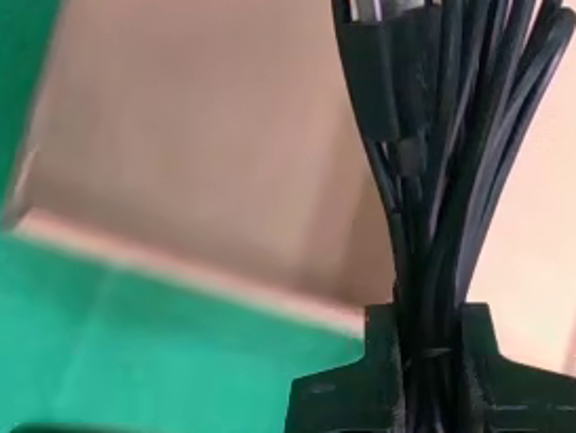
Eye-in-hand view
point (351, 307) or point (404, 170) farther away = point (351, 307)
depth gap point (176, 241) vs point (446, 300) (m) = 0.302
true distance point (446, 300) to point (176, 241) (m) = 0.312
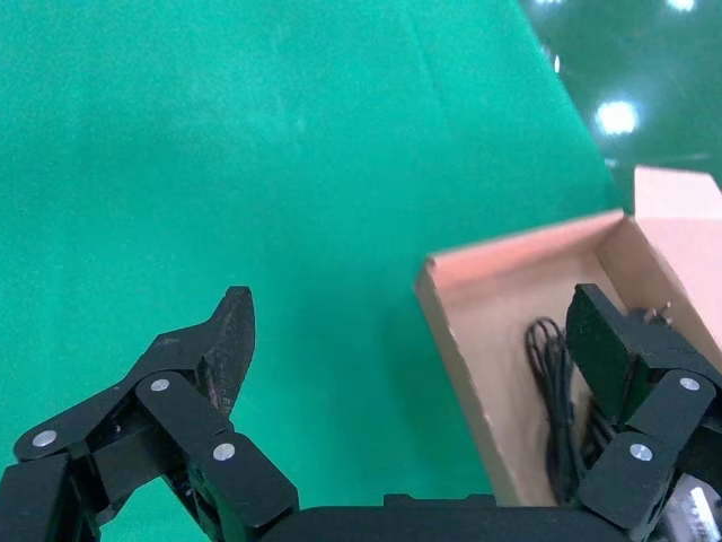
point (415, 307) or point (447, 484) farther away = point (415, 307)
depth gap point (514, 57) vs point (327, 478) (m) = 0.234
true distance point (327, 478) to point (357, 416) (m) = 0.044
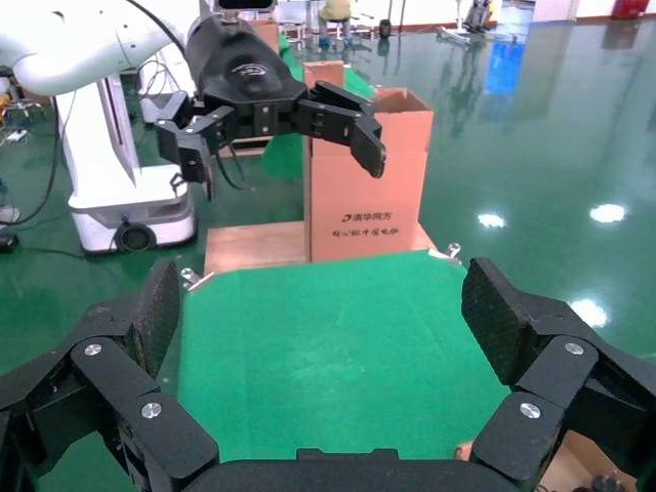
point (524, 267) or point (459, 202) farther away = point (459, 202)
depth gap point (466, 55) vs point (532, 190) (m) = 2.036
true distance point (438, 168) to point (123, 251) (m) = 1.836
